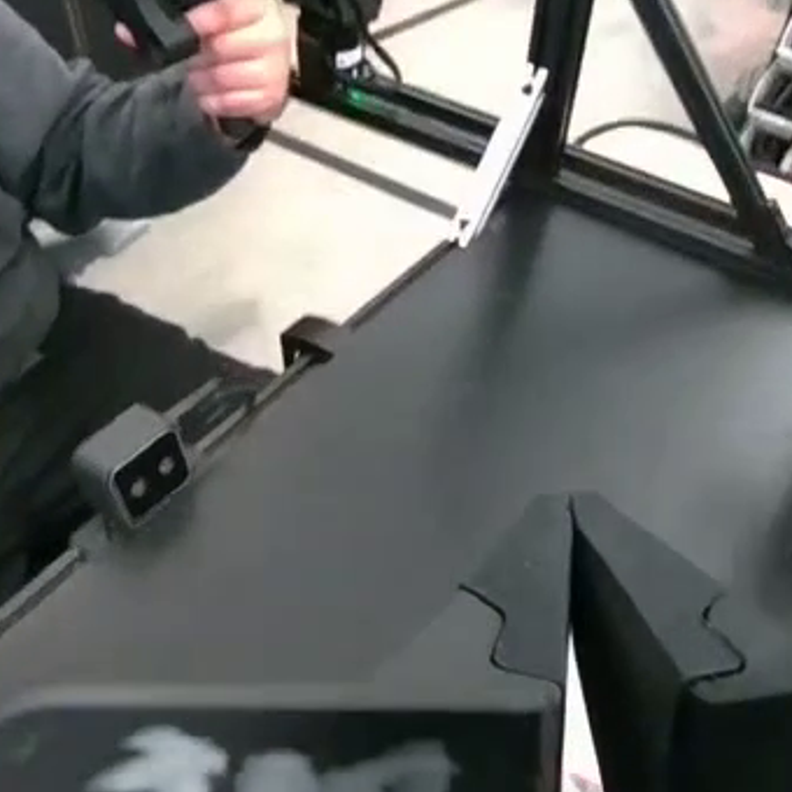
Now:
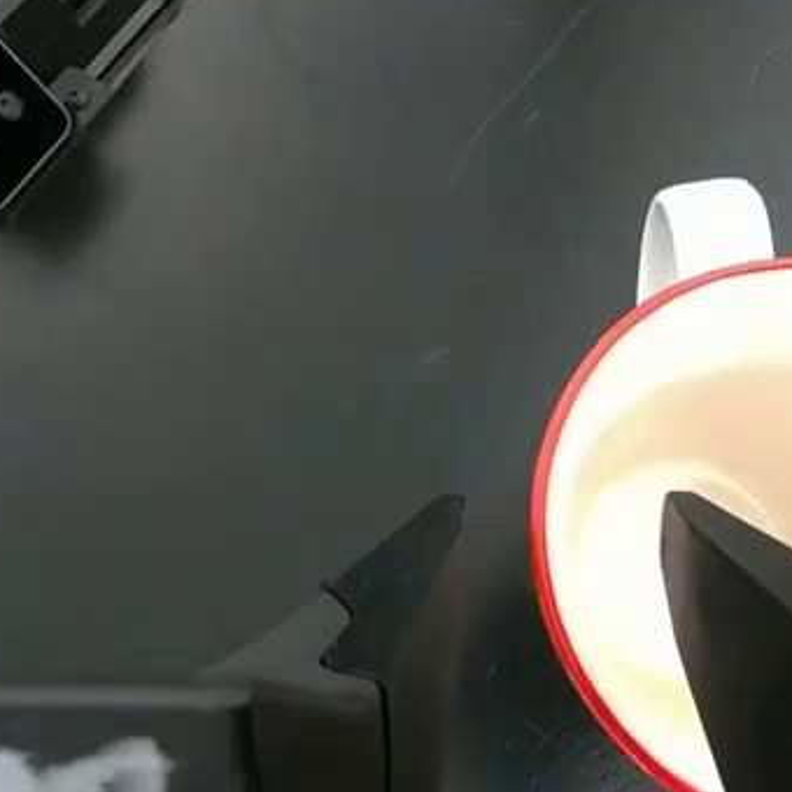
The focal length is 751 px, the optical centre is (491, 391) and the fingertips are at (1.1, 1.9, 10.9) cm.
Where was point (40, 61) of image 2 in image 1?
[186, 444]
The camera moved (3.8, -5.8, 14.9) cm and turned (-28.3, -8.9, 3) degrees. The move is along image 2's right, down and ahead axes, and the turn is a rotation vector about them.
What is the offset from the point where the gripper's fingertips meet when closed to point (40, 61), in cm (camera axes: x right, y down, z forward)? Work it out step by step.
In image 1: (186, 444)
Lens distortion: small
Corrected for the turn = (186, 444) rotated by (28.3, 8.9, -3) degrees = (290, 74)
Shift in x = 290 - 40 = 250 px
Pixels from centre = 290 - 491 = -201 px
Depth = (focal length · move right - pixels from centre · move ahead) / shift = (751 · 3.8 - (-201) · 14.9) / 250 = (2853.8 - (-2994.9)) / 250 = 5848.7 / 250 = 23.4 cm
Right of the camera ≈ -14.3 cm
Down from the camera ≈ -10.4 cm
From the fingertips = (right, down, depth) - fingertips = (-14.3, -10.4, 23.4) - (1.1, 1.9, 10.9) = (-15.4, -12.3, 12.5) cm
Would closing now pinch that exact spot? no
